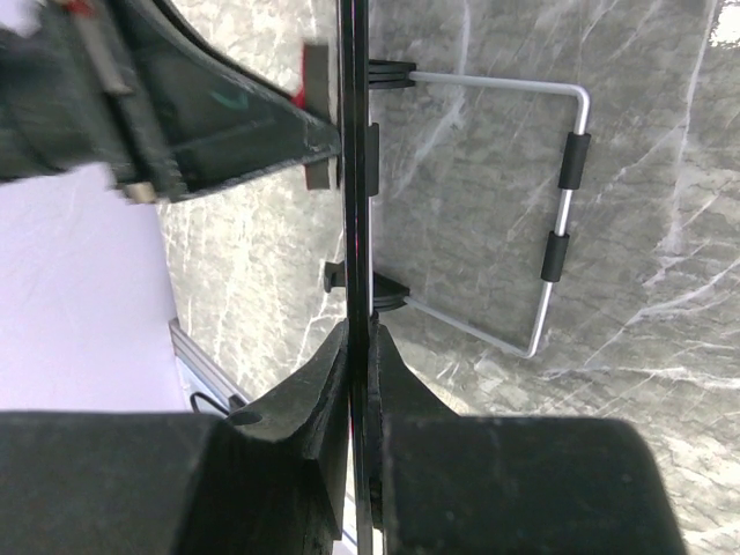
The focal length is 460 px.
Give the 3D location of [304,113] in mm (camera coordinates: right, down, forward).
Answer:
(-36, -77, 217)

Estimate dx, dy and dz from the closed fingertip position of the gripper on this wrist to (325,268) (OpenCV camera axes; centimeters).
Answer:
(-4.1, -2.4, 24.1)

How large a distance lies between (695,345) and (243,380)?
55.1 cm

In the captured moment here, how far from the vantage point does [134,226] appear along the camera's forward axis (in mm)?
651

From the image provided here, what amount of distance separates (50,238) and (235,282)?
0.265m

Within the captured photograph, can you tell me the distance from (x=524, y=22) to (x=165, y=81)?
16.7 centimetres

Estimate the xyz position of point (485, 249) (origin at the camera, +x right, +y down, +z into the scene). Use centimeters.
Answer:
(6.4, -1.6, 27.5)

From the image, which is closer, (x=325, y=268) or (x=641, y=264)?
(x=641, y=264)

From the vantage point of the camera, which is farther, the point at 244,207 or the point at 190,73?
the point at 244,207

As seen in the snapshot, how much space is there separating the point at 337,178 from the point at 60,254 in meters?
0.541

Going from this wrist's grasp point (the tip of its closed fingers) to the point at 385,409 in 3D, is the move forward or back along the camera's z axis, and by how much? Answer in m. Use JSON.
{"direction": "back", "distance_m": 0.071}

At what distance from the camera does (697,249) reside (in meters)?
0.197

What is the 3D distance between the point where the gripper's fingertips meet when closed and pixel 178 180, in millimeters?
119

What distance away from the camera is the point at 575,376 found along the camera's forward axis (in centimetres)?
26.2

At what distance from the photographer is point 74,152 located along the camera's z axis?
0.204 metres

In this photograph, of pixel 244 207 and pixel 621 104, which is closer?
pixel 621 104

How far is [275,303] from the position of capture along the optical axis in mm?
484

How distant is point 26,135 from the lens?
193mm

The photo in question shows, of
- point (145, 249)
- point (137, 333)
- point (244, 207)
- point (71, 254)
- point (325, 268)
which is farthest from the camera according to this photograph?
point (137, 333)

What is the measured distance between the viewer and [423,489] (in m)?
0.030

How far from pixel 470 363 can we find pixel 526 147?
152mm

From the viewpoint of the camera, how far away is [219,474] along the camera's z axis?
0.114ft

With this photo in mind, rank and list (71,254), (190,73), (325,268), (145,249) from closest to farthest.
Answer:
1. (190,73)
2. (325,268)
3. (71,254)
4. (145,249)

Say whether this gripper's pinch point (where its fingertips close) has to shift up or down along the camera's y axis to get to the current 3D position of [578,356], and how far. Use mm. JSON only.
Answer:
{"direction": "down", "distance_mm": 28}

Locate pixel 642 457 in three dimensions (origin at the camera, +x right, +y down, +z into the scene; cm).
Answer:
(1.9, 1.3, 3.2)

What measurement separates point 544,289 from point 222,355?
20.44 inches

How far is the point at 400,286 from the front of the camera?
0.335 meters
